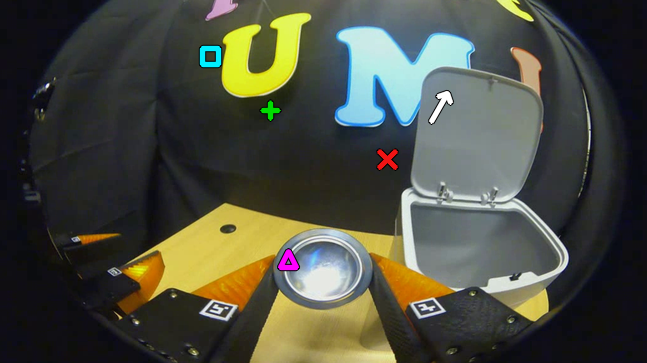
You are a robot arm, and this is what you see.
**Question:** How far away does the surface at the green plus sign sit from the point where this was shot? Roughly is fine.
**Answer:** ~50cm

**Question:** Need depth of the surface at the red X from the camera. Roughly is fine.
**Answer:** ~47cm

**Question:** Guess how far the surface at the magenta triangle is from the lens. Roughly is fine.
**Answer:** ~12cm

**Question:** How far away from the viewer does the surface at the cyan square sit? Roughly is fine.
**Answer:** ~41cm

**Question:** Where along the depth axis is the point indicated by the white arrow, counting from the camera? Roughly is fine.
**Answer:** ~18cm

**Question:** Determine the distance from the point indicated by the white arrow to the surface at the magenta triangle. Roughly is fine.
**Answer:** ~25cm

